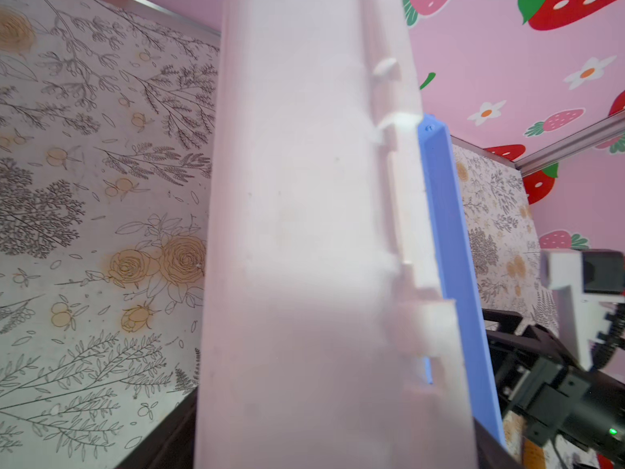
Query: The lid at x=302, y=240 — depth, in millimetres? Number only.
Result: 67
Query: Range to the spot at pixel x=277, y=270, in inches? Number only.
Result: 2.5
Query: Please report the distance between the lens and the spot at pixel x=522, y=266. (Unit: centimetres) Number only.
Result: 54.2
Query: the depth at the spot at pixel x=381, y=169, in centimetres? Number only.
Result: 7.7
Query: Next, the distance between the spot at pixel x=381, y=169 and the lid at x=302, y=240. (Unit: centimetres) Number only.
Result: 3.1
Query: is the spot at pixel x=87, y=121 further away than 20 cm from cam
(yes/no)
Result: yes
